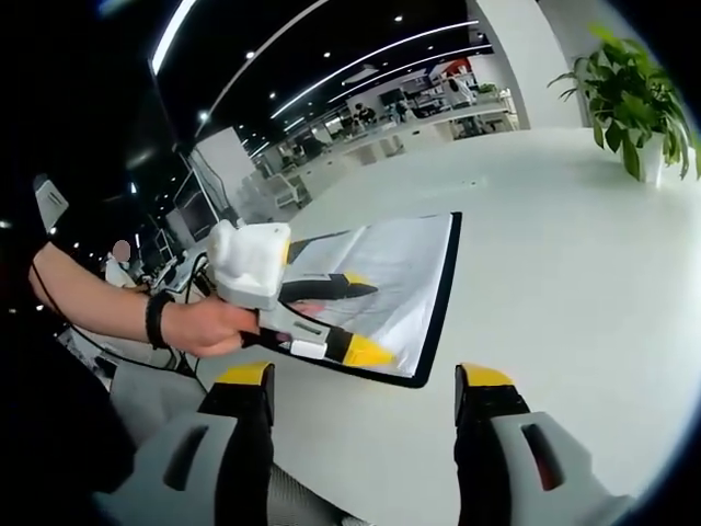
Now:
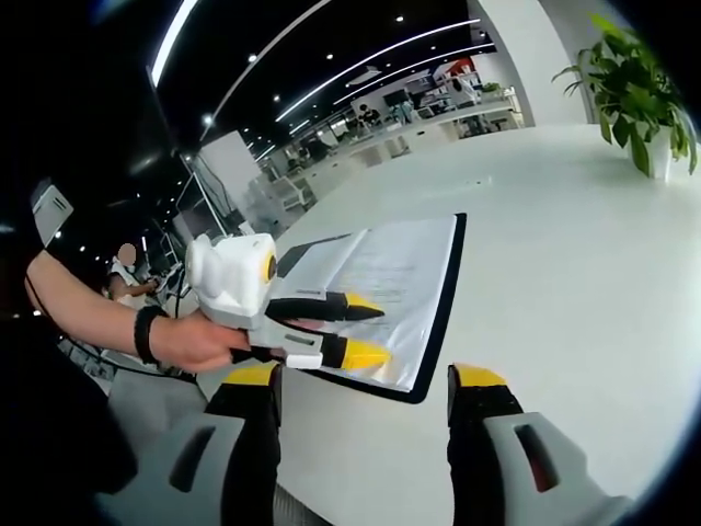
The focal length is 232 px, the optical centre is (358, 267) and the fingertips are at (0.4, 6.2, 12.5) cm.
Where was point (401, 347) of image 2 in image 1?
[401, 339]
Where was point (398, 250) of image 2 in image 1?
[396, 247]
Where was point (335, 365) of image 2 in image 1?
[338, 358]
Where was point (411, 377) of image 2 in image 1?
[412, 364]
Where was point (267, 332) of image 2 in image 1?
[278, 317]
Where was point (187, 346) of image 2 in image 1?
[199, 330]
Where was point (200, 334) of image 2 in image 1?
[212, 318]
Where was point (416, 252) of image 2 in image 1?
[414, 249]
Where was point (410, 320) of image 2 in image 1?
[409, 314]
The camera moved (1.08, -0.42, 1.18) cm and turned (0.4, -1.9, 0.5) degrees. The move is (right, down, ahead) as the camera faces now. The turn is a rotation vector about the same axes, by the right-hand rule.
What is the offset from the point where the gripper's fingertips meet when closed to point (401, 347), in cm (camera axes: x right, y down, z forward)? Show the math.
In image 1: (401, 339)
Lens distortion: small
With the camera's turn undone = (401, 339) rotated by (-0.4, 1.9, -0.5) degrees = (410, 341)
Shift in x = 410 - 401 = 9 px, too small to triangulate
Depth by eye ≈ 21.3 cm
Right of the camera ≈ 4.1 cm
Down from the camera ≈ 7.8 cm
From the fingertips = (right, down, depth) - fingertips = (4.1, 7.8, 21.3) - (0.4, 6.2, 12.5) = (3.7, 1.6, 8.8) cm
Between the fingers? no
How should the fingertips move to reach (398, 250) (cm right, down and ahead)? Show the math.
In image 1: (396, 247)
Lens distortion: small
With the camera's turn undone = (396, 247) rotated by (-0.4, 1.9, -0.5) degrees = (404, 248)
Shift in x = 404 - 398 = 6 px, too small to triangulate
Depth by eye ≈ 36.0 cm
Right of the camera = (x - centre x) * depth / focal length = (398 - 358) * 36.0 / 232 = 6.2 cm
Down from the camera = (y - centre y) * depth / focal length = (250 - 267) * 36.0 / 232 = -2.6 cm
From the fingertips = (right, down, depth) - fingertips = (6.2, -2.6, 36.0) - (0.4, 6.2, 12.5) = (5.8, -8.8, 23.5) cm
Between the fingers? no
